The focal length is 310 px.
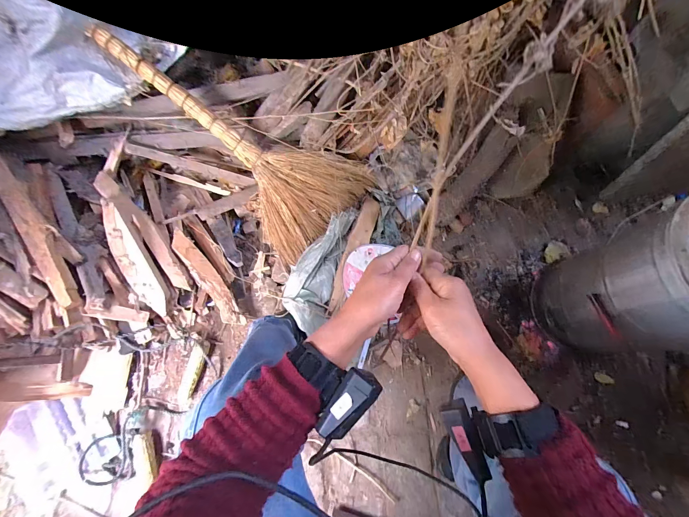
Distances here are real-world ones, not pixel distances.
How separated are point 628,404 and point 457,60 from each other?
2.872ft

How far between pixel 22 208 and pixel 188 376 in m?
0.588

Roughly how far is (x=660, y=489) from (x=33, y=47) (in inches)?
65.17

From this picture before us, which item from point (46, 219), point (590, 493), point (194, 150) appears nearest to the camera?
point (590, 493)

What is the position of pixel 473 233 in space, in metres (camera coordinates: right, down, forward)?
(0.380, -0.075, 0.912)

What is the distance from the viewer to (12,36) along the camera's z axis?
656 millimetres

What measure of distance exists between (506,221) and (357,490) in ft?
2.666

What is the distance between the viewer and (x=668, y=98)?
713 millimetres

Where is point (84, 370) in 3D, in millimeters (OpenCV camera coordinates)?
(-679, 291, 807)

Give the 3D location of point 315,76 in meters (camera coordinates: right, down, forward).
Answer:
(-0.070, -0.433, 0.735)

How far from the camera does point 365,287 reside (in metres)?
0.325

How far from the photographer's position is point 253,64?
0.999 metres

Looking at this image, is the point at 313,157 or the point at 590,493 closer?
the point at 590,493

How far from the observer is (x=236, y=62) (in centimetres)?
96.8

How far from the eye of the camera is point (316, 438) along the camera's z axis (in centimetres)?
75.6

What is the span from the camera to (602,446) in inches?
28.48

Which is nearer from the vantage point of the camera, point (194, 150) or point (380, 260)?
point (380, 260)

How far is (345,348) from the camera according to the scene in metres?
0.313

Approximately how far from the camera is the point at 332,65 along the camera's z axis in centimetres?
74.4

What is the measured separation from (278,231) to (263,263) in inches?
4.83

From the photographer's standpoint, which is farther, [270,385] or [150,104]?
[150,104]

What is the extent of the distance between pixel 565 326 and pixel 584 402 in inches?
9.90

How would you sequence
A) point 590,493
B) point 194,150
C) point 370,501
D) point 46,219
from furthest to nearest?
point 194,150, point 46,219, point 370,501, point 590,493
